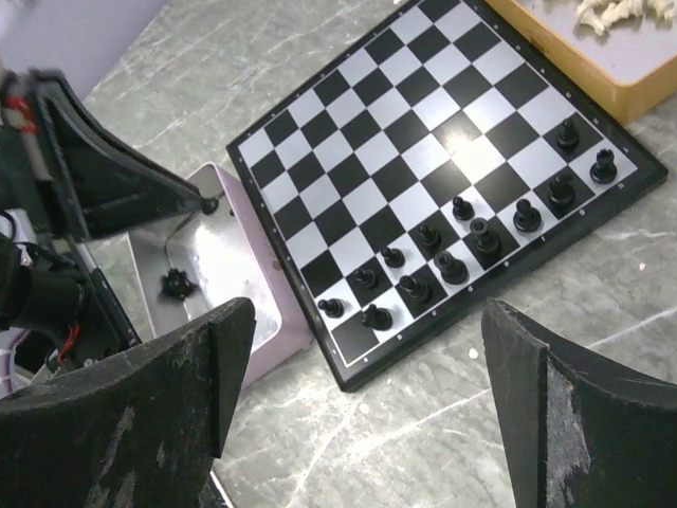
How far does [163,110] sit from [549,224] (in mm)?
476

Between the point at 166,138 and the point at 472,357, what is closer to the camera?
the point at 472,357

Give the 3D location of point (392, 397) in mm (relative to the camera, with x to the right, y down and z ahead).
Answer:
(42, 109, 347)

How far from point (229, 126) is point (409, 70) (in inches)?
8.50

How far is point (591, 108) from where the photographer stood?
323mm

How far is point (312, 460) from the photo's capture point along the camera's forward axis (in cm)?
36.2

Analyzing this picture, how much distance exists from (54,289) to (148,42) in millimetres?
354

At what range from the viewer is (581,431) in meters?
0.071

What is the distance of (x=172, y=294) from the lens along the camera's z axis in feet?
1.514

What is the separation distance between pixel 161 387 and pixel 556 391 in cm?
7.5

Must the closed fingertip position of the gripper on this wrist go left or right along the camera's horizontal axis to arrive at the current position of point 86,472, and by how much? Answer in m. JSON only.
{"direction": "left", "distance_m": 0.046}

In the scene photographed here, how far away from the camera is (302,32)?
0.512 metres

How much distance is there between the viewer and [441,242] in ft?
1.141

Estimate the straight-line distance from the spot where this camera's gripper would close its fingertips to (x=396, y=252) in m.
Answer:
0.210

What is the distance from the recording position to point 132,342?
0.485 m

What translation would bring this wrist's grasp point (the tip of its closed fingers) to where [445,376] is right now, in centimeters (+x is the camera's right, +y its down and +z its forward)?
(7.0, 7.2, 18.5)

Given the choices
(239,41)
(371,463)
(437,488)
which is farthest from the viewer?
(239,41)

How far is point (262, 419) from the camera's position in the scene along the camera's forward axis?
1.289 feet

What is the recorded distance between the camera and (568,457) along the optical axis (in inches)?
3.00

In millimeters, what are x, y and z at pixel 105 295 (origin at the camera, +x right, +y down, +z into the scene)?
(-251, 45, 523)

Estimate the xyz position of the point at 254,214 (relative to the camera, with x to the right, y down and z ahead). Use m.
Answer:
(-0.077, -0.037, 0.438)

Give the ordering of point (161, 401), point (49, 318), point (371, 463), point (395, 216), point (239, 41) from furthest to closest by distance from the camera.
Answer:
point (239, 41)
point (49, 318)
point (395, 216)
point (371, 463)
point (161, 401)

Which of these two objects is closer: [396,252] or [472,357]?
[472,357]

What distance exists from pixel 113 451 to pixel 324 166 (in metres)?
0.362

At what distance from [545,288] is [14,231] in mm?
523

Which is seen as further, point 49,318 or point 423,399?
point 49,318

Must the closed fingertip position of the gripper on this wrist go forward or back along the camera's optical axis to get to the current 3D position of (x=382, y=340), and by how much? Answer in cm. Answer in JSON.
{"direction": "forward", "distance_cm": 19.8}
